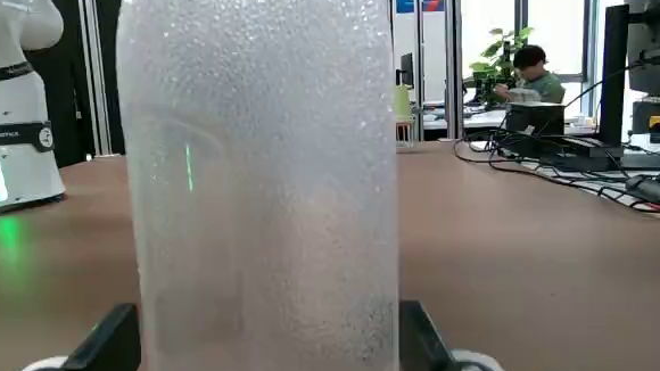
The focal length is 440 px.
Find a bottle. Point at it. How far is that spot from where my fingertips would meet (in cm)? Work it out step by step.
Where the fingertips would meet: at (273, 304), depth ~ 15.6 cm
Bottle: at (254, 56), depth ~ 11.3 cm
Forward = object depth - fingertip depth = 11.3 - 15.6 = -4.3 cm
Right of the fingertips ~ -0.2 cm
Down from the fingertips ~ -7.9 cm
Distance = sqrt(forward**2 + right**2 + down**2) = sqrt((-4.3)**2 + (-0.2)**2 + (-7.9)**2) = 9.0 cm
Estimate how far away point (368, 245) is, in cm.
13.3
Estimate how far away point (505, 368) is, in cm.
27.8
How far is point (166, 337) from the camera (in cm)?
13.3
